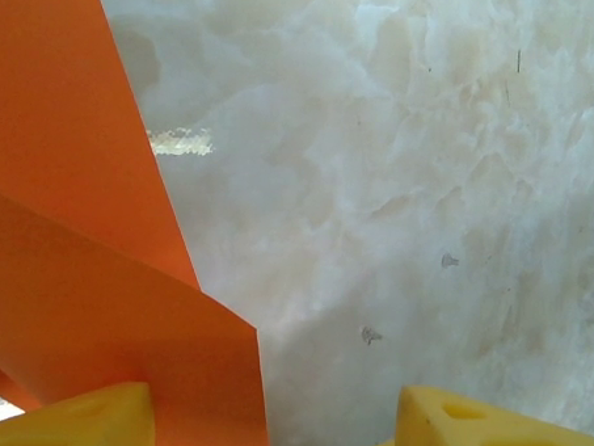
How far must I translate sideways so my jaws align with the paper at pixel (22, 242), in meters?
Left 0.043 meters
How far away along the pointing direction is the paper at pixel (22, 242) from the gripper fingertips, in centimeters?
0.7 centimeters
